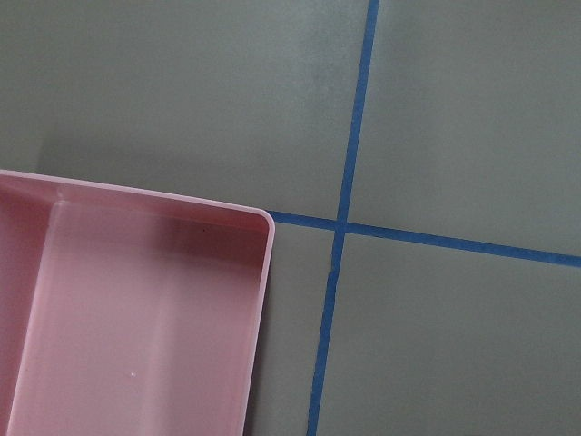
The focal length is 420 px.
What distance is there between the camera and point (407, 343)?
1.319 ft

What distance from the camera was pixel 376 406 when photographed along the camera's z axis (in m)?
0.40

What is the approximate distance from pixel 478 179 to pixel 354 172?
0.403 ft

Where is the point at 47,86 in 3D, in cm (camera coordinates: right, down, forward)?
(-25.5, -13.6, 43.8)

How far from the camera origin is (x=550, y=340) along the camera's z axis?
1.309 ft

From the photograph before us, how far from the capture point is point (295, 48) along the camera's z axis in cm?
43.5

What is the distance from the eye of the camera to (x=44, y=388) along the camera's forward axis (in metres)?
0.41

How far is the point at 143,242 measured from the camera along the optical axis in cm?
41.7

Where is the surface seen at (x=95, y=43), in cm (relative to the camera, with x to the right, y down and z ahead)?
(-20.7, -18.3, 44.2)

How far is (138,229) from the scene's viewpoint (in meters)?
0.42

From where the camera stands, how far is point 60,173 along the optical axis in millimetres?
429

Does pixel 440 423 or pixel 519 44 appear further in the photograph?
pixel 519 44

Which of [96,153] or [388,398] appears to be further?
[96,153]

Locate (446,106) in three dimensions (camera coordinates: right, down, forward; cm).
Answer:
(15.6, -11.1, 42.4)

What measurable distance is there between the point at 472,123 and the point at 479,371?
242 millimetres

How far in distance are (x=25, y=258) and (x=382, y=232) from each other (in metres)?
0.34

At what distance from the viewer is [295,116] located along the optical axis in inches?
16.83

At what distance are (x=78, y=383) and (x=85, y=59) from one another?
0.33 meters

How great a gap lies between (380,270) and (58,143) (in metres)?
0.35

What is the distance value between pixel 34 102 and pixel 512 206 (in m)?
0.50

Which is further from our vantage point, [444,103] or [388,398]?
[444,103]
